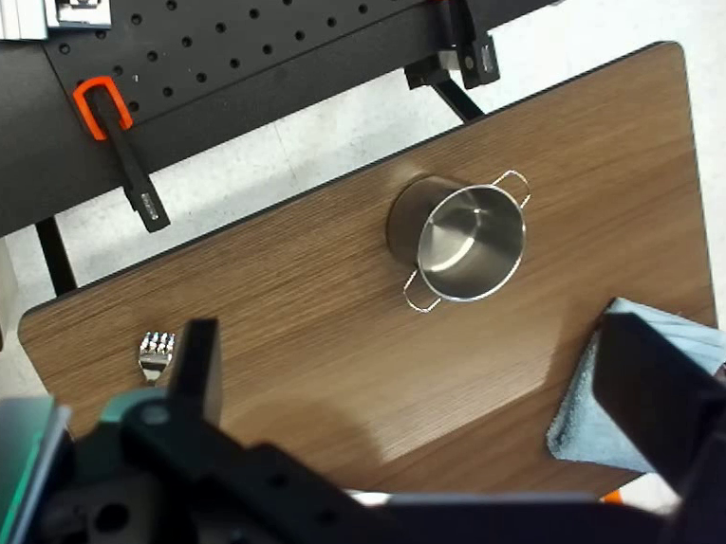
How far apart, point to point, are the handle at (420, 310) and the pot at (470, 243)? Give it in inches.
Somewhere around 3.1 in.

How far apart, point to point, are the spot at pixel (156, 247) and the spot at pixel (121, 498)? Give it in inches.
Somewhere around 49.3 in.

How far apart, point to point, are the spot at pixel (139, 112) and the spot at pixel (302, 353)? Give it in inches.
Somewhere around 10.3 in.

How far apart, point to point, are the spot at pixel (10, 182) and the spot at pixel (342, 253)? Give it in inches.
Somewhere around 10.8 in.

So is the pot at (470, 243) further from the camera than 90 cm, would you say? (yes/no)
no

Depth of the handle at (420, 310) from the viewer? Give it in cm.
Approximately 66.5 cm.

